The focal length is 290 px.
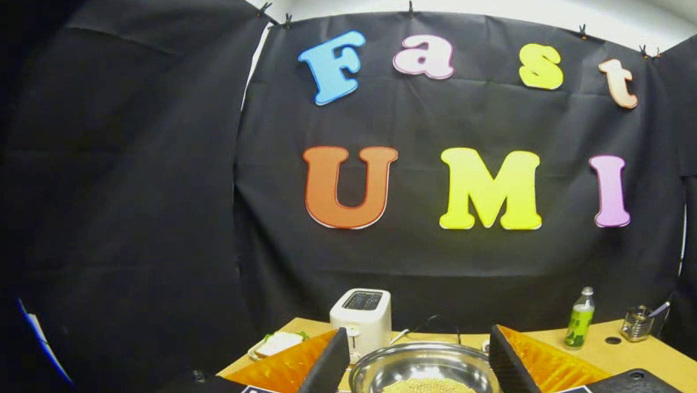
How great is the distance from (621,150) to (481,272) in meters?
0.73

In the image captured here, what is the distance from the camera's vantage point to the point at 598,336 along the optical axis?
445 millimetres

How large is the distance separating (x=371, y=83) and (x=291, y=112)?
1.025 feet

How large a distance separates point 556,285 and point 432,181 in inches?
22.89

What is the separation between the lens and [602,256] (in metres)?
0.63

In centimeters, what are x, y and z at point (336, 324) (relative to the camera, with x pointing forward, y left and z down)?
(55.2, 4.1, 31.0)

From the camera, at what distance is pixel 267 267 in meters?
0.94

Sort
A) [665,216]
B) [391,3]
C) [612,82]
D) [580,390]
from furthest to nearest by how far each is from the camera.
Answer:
[391,3] → [612,82] → [665,216] → [580,390]

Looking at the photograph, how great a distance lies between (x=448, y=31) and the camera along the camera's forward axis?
0.88m

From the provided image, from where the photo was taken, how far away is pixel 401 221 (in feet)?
2.83

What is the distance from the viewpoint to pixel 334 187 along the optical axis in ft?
3.02

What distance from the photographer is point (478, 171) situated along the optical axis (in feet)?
2.68

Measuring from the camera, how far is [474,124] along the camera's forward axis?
0.83 metres

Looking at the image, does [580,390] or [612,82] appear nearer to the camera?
[580,390]

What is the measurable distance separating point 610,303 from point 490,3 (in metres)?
1.52

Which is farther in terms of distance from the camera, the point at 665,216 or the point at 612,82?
the point at 612,82

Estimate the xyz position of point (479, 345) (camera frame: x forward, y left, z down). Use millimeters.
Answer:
(574, -316, 447)

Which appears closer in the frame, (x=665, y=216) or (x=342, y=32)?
(x=665, y=216)

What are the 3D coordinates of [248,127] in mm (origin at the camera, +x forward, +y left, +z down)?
(1005, 396, -296)

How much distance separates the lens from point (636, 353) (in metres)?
0.28

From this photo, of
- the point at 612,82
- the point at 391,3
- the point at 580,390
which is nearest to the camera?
the point at 580,390

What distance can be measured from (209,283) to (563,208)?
1203 mm

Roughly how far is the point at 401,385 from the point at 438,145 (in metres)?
0.77
